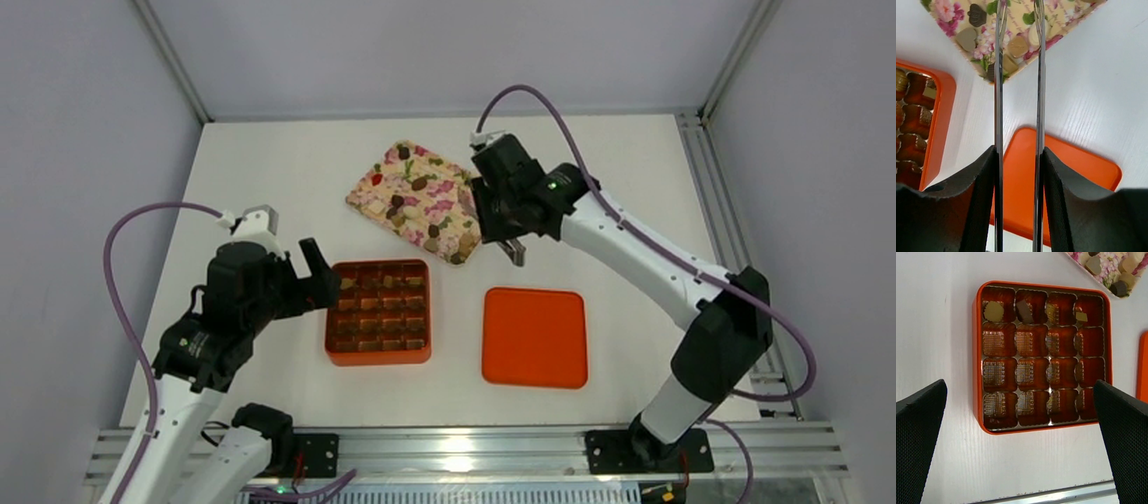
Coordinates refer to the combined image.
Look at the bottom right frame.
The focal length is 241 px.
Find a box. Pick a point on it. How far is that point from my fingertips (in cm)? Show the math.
Where the fingertips would meet: pixel (1019, 387), depth ≈ 14.9 cm
Box: pixel (978, 364), depth ≈ 27.6 cm
Forward = object depth - fingertip depth = 27.6 - 14.9 = 12.7 cm
Right of the fingertips ≈ -5.0 cm
Down from the fingertips ≈ -1.2 cm
Total distance = √(forward² + right² + down²) = √(12.7² + (-5.0)² + (-1.2)²) = 13.7 cm
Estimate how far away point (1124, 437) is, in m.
0.107
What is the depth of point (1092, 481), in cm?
37.9
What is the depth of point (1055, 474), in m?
0.359
